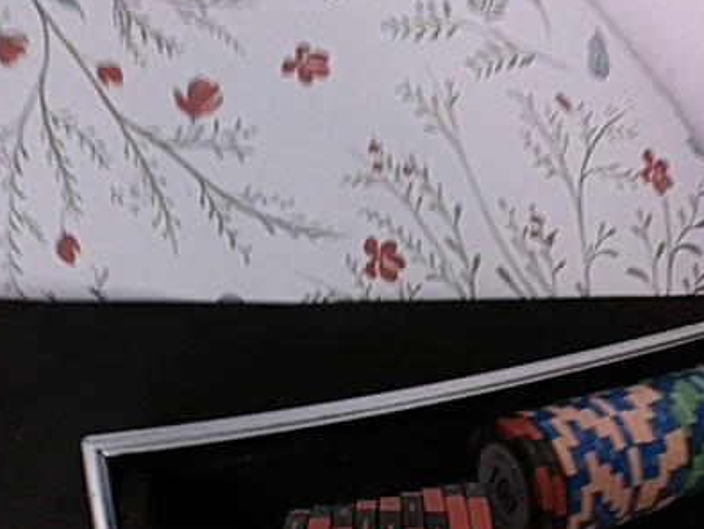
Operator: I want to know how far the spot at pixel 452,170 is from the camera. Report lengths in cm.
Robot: 20.5
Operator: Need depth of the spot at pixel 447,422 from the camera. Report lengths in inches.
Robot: 6.0
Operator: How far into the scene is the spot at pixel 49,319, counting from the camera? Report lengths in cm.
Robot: 16.1
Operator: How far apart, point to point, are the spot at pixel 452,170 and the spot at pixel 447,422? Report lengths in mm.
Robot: 90
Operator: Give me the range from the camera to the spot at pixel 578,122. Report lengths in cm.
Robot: 22.4
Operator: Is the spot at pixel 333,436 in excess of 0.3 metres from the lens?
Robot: no
